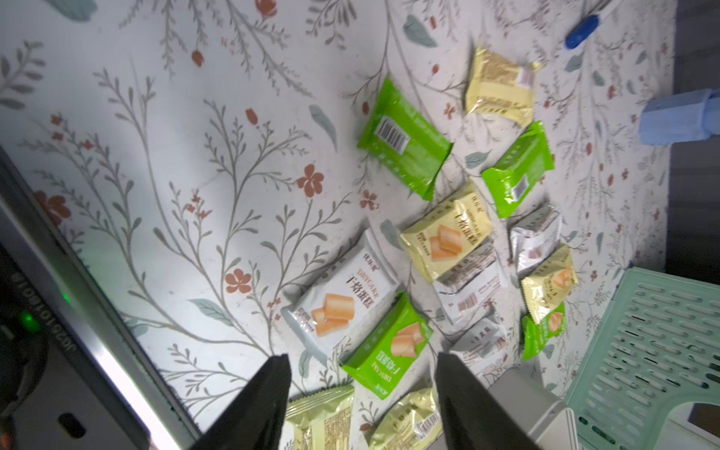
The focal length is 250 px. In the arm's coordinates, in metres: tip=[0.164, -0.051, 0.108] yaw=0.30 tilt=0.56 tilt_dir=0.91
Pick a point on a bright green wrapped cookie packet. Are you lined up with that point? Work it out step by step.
Bright green wrapped cookie packet: pixel (387, 346)
Spot straight below the gripper: (297, 279)
Error right in the picture ≈ 0.067 m
Error up in the picture ≈ -0.058 m
Picture right, in the arm's axes = (cos(yaw), sin(yaw)) = (cos(0.30), sin(0.30)) = (0.955, 0.296)
Picture up, in the arm's axes = (-sin(yaw), cos(yaw)) = (-0.296, 0.955)
Move = error right × picture right + error up × picture up = 0.067 × (0.955, 0.296) + (-0.058) × (-0.296, 0.955) = (0.081, -0.036) m
Target = tip + move = (0.164, -0.051) + (0.081, -0.036) = (0.245, -0.087) m
Length of the move = √(0.081² + (-0.036)²) = 0.089 m
Lined up (within 0.02 m)? 0.089 ≥ 0.02, so no
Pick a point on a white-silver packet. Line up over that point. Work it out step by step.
White-silver packet: pixel (342, 300)
Spot straight below the gripper: (297, 279)
Error right in the picture ≈ 0.029 m
Error up in the picture ≈ -0.014 m
Picture right, in the arm's axes = (cos(yaw), sin(yaw)) = (cos(0.30), sin(0.30)) = (0.955, 0.296)
Picture up, in the arm's axes = (-sin(yaw), cos(yaw)) = (-0.296, 0.955)
Move = error right × picture right + error up × picture up = 0.029 × (0.955, 0.296) + (-0.014) × (-0.296, 0.955) = (0.032, -0.005) m
Target = tip + move = (0.164, -0.051) + (0.032, -0.005) = (0.196, -0.056) m
Length of the move = √(0.032² + (-0.005)²) = 0.032 m
Already lined up (within 0.02 m)? 0.032 ≥ 0.02, so no
